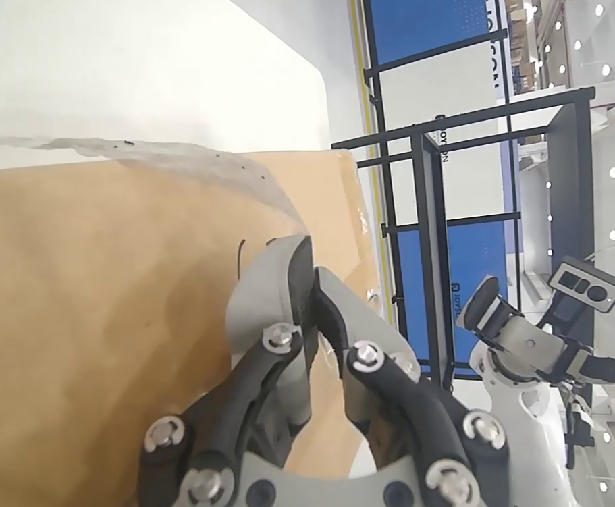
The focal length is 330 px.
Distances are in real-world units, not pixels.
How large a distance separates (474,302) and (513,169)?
2807 mm

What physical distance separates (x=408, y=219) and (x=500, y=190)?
812 mm

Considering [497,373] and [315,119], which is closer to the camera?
[497,373]

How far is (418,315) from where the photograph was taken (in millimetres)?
2978

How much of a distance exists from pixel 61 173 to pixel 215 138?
0.30 metres

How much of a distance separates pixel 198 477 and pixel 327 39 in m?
2.74

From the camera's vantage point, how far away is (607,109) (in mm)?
3818

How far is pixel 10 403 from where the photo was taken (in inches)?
2.60

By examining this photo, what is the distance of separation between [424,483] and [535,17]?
590.4 cm

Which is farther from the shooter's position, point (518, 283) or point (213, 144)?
point (518, 283)

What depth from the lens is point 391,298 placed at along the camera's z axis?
3193 mm

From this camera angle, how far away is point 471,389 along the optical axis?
113.46 inches

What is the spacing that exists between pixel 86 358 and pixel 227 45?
408 millimetres

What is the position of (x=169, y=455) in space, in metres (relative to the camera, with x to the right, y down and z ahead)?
(-0.030, 0.043, 0.068)

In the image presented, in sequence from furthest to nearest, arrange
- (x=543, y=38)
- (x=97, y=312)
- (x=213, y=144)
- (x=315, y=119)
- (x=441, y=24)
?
(x=543, y=38) > (x=441, y=24) > (x=315, y=119) > (x=213, y=144) > (x=97, y=312)

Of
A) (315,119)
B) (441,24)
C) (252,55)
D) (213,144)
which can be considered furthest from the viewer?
(441,24)

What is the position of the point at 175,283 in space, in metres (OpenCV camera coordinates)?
(-0.043, 0.010, 0.106)

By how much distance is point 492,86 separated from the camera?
2473 millimetres

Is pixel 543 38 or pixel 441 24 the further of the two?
pixel 543 38

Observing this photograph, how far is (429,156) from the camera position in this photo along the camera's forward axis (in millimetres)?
920

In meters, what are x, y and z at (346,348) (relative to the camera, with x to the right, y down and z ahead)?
(0.011, 0.028, 0.094)

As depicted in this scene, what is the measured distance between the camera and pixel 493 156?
257.1 cm

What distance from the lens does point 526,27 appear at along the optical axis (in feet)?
13.15
